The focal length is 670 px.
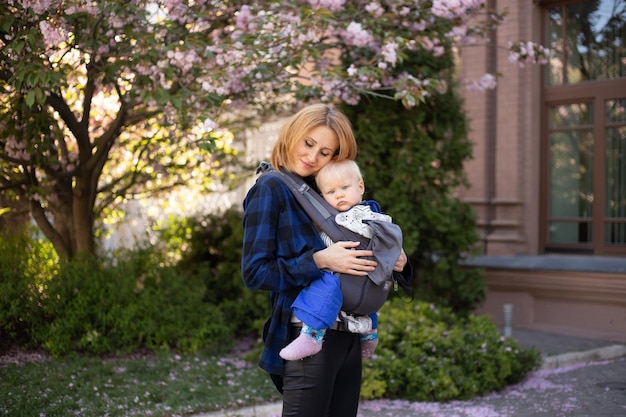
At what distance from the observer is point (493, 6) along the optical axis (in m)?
8.94

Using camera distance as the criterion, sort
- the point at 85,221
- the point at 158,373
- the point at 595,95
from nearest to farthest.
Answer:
the point at 158,373 < the point at 85,221 < the point at 595,95

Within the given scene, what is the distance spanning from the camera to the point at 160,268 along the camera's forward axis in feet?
22.8

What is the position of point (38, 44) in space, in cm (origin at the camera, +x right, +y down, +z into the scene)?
(-193, -115, 473)

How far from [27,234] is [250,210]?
4996mm

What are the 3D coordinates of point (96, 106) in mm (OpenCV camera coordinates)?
(-2354, -1109, 7305)

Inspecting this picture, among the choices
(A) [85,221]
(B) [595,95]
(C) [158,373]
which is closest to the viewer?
(C) [158,373]

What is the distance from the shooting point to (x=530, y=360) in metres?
5.87

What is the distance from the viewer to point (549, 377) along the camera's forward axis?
19.8 feet

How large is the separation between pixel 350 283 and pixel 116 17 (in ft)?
11.2

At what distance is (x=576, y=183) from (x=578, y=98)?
1.08 m

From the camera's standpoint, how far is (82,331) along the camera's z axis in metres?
5.97

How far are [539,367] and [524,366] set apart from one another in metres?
0.34

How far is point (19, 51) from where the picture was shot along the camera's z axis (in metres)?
4.66

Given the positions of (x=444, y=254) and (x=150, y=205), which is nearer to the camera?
(x=444, y=254)

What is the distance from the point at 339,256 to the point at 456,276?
16.9 feet

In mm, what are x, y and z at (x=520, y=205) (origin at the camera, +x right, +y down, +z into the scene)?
(2765, -40, 8953)

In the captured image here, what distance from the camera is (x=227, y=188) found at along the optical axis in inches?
356

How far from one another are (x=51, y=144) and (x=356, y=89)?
9.14 ft

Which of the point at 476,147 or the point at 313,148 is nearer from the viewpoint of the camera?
the point at 313,148

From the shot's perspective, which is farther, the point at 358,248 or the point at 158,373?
the point at 158,373

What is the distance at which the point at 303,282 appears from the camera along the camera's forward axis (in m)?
2.58

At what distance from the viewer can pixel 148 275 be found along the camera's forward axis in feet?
22.5
